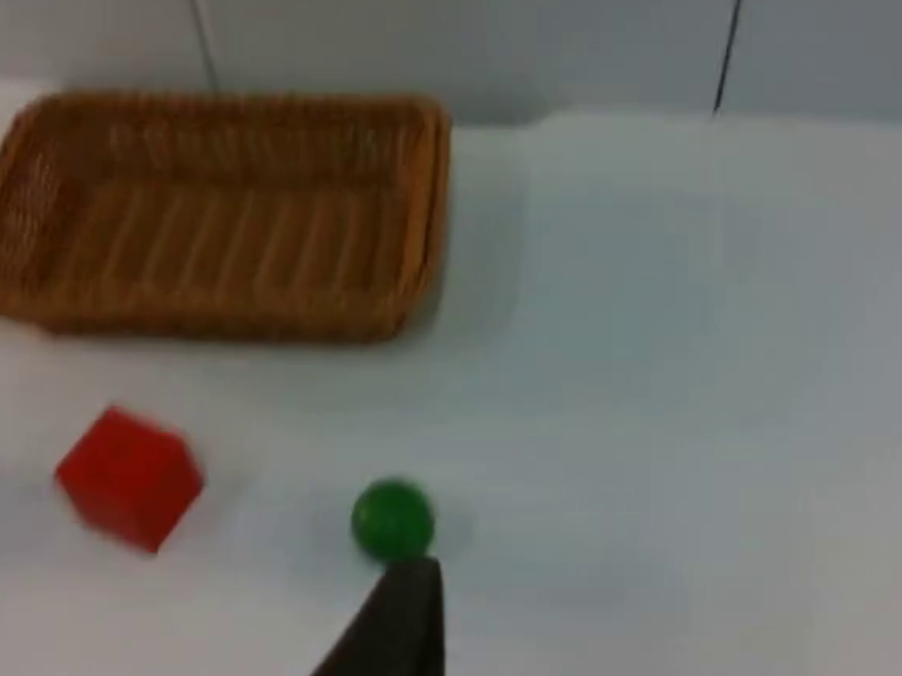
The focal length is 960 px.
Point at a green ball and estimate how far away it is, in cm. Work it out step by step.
Location: (394, 518)
Edges: (350, 529), (434, 512)
Span in pixels = √((434 − 350)² + (529 − 512)²) = 86 px
Physical span ≈ 4.4 cm
Distance = focal length × physical span ÷ span in pixels = 960 × 4.4 ÷ 86 = 49.1 cm
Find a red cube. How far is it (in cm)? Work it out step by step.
Location: (128, 476)
Edges: (80, 439), (182, 517)
Span in pixels = √((182 − 80)² + (517 − 439)²) = 128 px
Physical span ≈ 6.7 cm
Distance = focal length × physical span ÷ span in pixels = 960 × 6.7 ÷ 128 = 50.2 cm
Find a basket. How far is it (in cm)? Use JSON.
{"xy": [218, 311], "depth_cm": 54.6}
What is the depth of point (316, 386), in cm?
58.4
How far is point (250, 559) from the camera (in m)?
0.51
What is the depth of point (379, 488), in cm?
49.9
